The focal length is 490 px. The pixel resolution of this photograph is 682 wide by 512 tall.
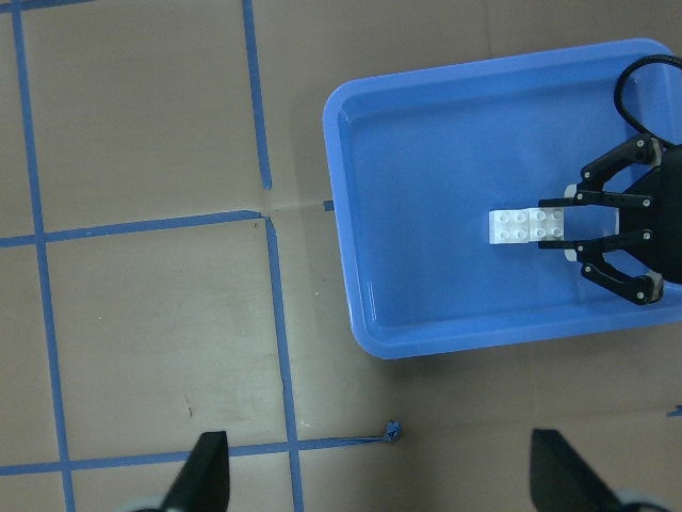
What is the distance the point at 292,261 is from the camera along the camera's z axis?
0.503 meters

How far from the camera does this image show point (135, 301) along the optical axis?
510mm

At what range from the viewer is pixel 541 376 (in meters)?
0.493

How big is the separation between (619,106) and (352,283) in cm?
31.5

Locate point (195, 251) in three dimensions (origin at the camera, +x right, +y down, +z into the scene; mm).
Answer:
(-152, -7, 507)

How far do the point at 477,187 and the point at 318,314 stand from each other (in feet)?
0.672

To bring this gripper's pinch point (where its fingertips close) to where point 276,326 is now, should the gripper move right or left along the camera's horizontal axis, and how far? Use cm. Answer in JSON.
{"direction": "left", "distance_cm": 8.1}

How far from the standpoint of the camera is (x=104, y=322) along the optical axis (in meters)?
0.511

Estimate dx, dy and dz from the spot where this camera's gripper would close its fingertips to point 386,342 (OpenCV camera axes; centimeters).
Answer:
(2.8, 2.4, 31.2)

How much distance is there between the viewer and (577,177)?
1.603 feet

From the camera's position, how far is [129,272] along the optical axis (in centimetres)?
51.0

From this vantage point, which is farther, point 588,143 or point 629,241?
point 588,143

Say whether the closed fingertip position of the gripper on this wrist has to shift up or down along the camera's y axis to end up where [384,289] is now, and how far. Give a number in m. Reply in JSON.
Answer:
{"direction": "up", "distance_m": 0.026}

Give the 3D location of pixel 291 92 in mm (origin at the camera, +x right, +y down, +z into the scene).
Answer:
(-53, -168, 501)

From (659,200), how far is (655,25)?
0.236m

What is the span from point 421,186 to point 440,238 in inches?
2.20

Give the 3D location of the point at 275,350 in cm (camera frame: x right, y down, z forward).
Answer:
(-7.0, 9.4, 50.4)

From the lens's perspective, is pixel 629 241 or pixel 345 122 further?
pixel 345 122

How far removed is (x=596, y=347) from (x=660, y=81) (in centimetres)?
26.0

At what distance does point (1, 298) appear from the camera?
0.516m

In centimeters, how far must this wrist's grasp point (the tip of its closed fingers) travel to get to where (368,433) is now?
36.2

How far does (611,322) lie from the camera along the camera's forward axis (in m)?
0.460

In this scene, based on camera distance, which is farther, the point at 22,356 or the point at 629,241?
the point at 22,356

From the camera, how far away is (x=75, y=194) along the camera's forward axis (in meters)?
0.511

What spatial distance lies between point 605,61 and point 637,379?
1.014ft
